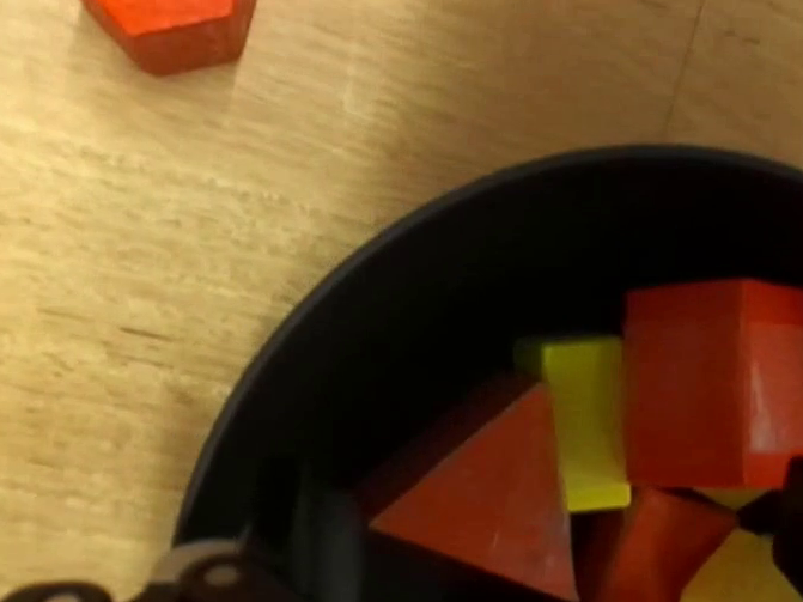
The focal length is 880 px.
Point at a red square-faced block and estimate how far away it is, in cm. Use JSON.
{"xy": [722, 336], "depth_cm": 17.3}
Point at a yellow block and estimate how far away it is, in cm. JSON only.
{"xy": [578, 364], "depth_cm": 19.2}
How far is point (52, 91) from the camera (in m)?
0.197
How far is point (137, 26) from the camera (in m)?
0.172
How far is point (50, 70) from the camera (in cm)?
19.7
